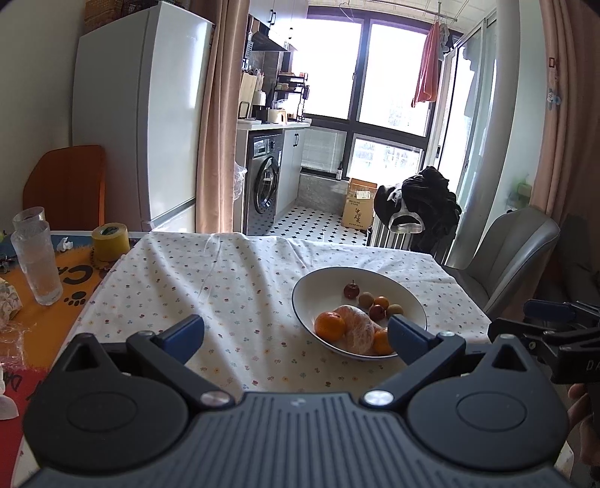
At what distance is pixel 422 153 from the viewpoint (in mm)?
2606

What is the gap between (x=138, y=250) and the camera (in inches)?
19.60

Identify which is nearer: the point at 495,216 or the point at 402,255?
the point at 402,255

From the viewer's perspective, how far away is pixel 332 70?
2526 millimetres

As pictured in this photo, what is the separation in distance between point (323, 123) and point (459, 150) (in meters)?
1.515

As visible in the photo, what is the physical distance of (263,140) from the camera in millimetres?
1810

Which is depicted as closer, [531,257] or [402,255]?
[402,255]

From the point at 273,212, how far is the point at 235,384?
2.155 metres

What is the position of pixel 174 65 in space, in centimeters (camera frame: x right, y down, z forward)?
(-46.9, -71.0, 82.2)

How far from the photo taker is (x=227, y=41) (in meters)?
1.007

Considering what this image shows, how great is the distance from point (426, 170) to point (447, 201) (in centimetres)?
20.6

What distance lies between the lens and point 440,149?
206.7 centimetres

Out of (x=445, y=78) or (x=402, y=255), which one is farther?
(x=445, y=78)

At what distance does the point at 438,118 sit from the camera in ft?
7.291

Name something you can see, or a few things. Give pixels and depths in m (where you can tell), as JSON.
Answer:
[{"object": "glass", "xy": [37, 266]}, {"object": "yellow tape roll", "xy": [110, 242], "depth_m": 0.462}]

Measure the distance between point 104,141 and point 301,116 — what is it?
2214 millimetres

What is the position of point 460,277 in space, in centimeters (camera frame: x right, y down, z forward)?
(81.9, 13.4, 122.2)

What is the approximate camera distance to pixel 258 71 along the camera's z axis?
2.379 metres
